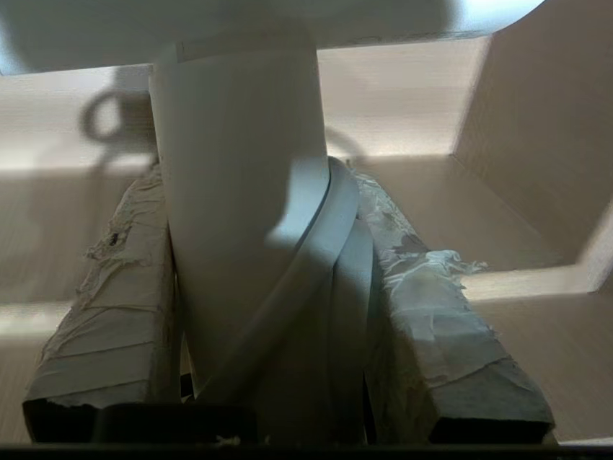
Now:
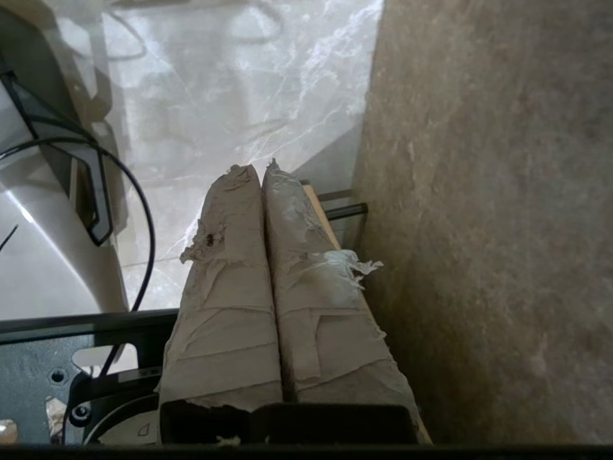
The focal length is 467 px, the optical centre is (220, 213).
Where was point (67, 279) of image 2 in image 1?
out of view
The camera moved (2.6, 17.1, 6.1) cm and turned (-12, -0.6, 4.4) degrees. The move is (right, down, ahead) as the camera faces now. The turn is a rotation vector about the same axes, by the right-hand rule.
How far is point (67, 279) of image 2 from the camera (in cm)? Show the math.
Match in image 1: out of view, so can't triangulate
Depth by eye ≈ 49.0 cm
